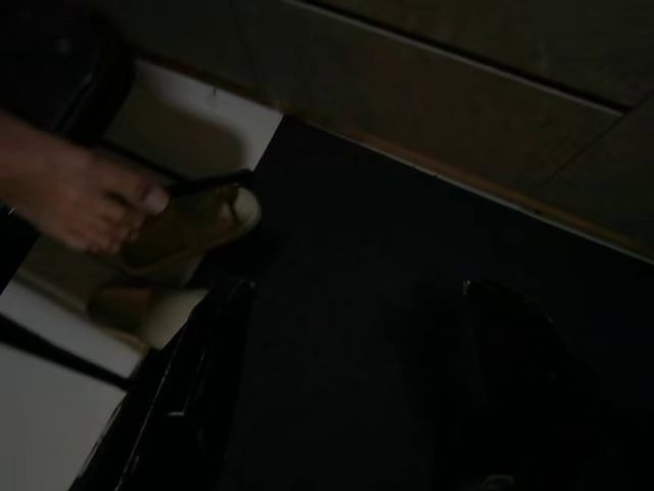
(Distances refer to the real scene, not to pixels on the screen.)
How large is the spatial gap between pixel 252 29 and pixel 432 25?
27.7 cm

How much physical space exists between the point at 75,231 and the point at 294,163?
50.1 cm

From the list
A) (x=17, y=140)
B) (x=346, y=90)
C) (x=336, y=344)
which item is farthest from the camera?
(x=336, y=344)

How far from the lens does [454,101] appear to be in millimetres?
543

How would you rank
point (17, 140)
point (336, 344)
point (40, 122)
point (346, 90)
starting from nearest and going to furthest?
1. point (17, 140)
2. point (40, 122)
3. point (346, 90)
4. point (336, 344)

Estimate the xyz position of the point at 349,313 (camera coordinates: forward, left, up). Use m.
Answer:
(0.754, -0.037, -0.125)

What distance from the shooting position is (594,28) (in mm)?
366

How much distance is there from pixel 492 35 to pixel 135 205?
15.42 inches

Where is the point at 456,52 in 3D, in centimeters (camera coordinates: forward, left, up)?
(46.7, -14.3, 21.6)

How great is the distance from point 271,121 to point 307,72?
0.784 feet

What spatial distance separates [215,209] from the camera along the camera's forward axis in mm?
760

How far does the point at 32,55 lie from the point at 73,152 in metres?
0.173

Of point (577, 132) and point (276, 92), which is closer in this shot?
point (577, 132)

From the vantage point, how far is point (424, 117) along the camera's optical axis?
1.996 ft

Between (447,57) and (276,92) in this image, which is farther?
(276,92)

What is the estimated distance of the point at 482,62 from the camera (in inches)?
18.18

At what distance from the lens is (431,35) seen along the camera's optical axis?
1.507 feet

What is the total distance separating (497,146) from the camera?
1.948 feet

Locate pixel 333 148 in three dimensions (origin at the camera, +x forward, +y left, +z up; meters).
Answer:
(0.831, -0.008, 0.191)

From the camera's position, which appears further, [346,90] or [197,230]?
[197,230]

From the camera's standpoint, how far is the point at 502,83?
0.476 metres

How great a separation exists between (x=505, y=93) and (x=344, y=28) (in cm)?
20.9

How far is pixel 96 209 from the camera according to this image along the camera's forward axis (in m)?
0.375
